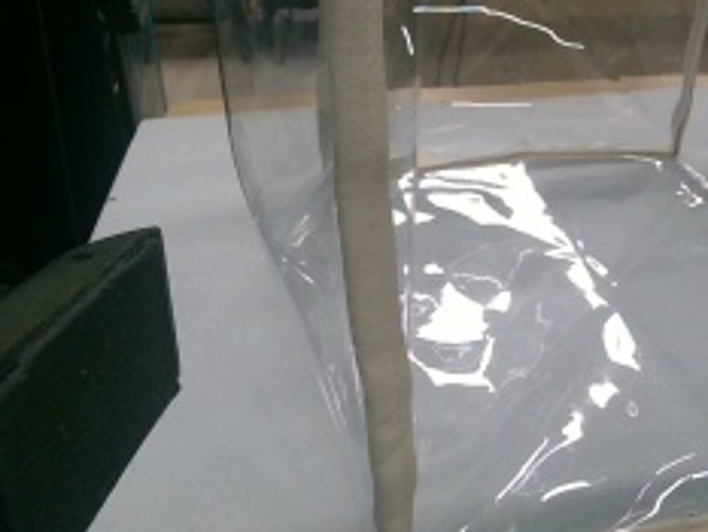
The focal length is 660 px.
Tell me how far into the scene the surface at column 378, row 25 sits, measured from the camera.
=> Its depth is about 0.119 m.
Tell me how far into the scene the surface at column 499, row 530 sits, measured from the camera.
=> Its depth is about 0.173 m.
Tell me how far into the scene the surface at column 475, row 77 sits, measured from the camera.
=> Its depth is about 0.443 m.
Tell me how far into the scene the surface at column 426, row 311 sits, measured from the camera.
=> Its depth is about 0.255 m.
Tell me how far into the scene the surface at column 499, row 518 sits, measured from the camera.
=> Its depth is about 0.176 m.
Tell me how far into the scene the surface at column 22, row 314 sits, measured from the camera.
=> Its depth is about 0.070 m.
